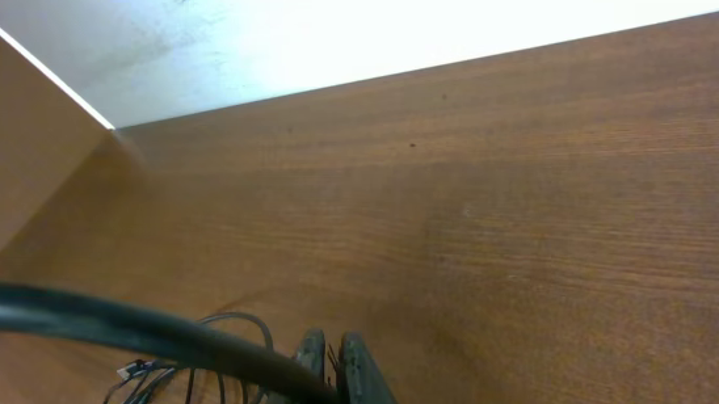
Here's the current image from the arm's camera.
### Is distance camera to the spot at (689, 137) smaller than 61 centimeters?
yes

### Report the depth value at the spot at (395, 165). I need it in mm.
397 millimeters

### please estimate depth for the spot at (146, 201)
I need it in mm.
612 millimeters

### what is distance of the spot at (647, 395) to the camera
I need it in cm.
20.8 centimeters

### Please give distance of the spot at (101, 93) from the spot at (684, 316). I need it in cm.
96.0 centimeters

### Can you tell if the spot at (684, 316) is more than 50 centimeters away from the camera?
no

